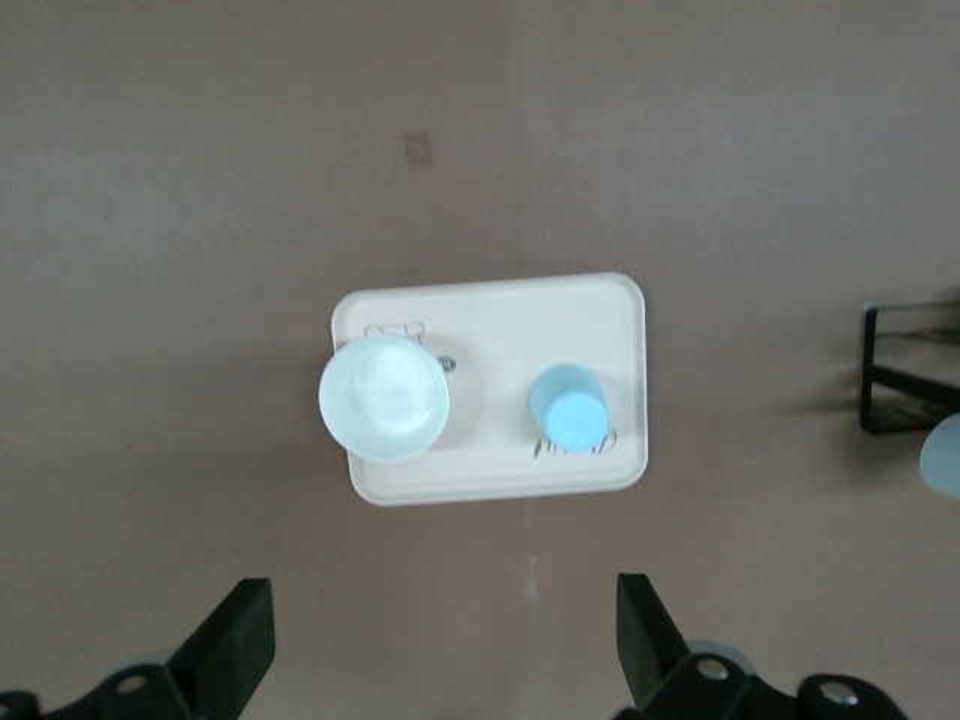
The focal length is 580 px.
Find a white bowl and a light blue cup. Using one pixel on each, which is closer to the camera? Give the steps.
White bowl: pixel (384, 393), depth ≈ 56.9 cm
Light blue cup: pixel (567, 405), depth ≈ 49.9 cm
Comparison: 49.9 < 56.9
Answer: light blue cup
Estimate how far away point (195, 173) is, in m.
0.54
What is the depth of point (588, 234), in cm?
55.6
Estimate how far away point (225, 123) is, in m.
0.53
